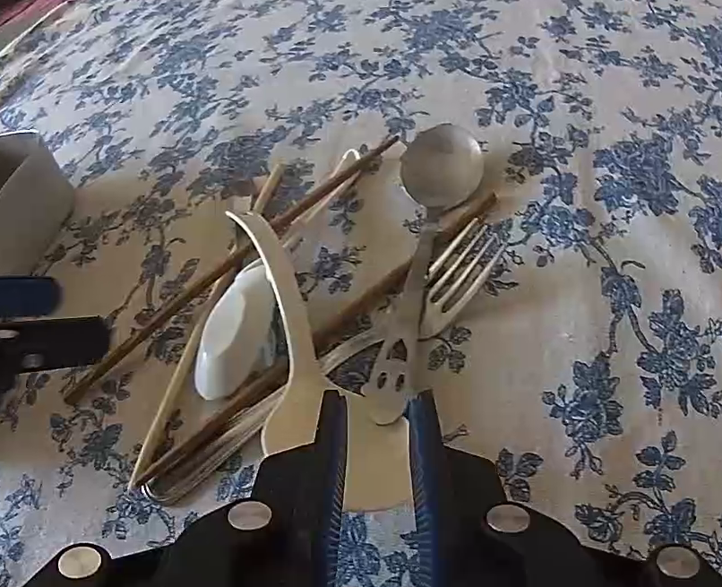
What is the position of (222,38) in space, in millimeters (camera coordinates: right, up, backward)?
(-128, 231, -455)

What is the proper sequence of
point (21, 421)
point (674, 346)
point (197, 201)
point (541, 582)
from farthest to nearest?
point (197, 201)
point (21, 421)
point (674, 346)
point (541, 582)

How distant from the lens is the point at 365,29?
41.2 centimetres

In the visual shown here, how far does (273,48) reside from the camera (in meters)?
0.42

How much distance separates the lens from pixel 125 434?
0.720ft

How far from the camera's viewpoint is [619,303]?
21.5 centimetres

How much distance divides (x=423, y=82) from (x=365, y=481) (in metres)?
0.26

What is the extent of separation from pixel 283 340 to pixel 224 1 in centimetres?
46.0

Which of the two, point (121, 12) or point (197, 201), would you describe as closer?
point (197, 201)

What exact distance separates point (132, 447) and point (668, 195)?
0.918 feet

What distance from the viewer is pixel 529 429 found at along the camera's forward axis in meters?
0.19

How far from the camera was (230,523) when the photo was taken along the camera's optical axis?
78 millimetres

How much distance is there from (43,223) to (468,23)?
0.34 metres

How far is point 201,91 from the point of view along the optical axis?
393 millimetres

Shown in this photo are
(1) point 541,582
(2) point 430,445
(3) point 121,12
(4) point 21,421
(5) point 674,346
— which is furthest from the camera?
(3) point 121,12

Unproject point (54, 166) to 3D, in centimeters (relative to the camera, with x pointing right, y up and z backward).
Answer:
(-19.7, 8.0, -30.8)

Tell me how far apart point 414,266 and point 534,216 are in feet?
0.22

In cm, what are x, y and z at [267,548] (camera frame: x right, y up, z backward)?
(-1.4, -3.8, -7.5)

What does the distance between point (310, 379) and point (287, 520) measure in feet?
0.41

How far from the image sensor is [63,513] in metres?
0.20

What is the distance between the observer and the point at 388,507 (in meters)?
0.18

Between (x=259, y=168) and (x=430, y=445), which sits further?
(x=259, y=168)

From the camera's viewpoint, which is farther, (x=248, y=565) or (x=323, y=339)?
(x=323, y=339)
